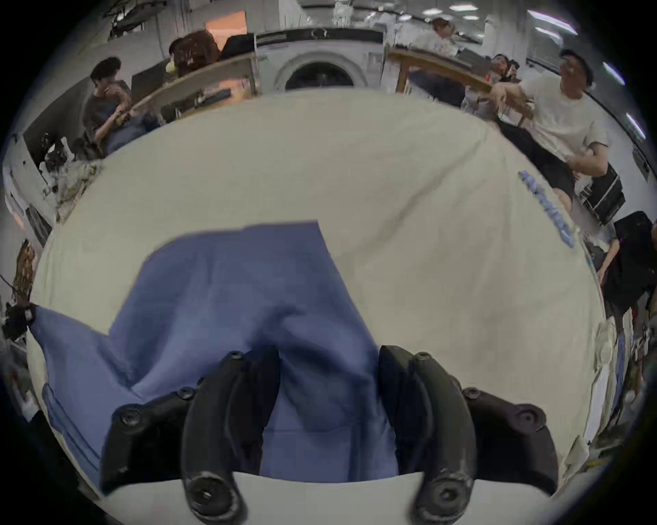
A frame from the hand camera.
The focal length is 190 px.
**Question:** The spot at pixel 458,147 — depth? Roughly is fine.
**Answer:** 244 mm

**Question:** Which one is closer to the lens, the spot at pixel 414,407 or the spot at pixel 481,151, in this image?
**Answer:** the spot at pixel 414,407

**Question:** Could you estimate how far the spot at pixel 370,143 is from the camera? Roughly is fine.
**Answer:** 225 mm

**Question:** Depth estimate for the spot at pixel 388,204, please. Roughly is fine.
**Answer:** 166 mm

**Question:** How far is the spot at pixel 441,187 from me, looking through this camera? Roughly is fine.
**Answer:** 183 mm

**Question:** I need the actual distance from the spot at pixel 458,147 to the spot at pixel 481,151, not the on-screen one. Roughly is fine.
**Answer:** 71 mm

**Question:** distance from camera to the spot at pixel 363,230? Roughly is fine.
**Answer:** 152 mm

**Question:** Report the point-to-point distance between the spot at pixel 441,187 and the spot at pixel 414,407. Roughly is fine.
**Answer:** 210 mm

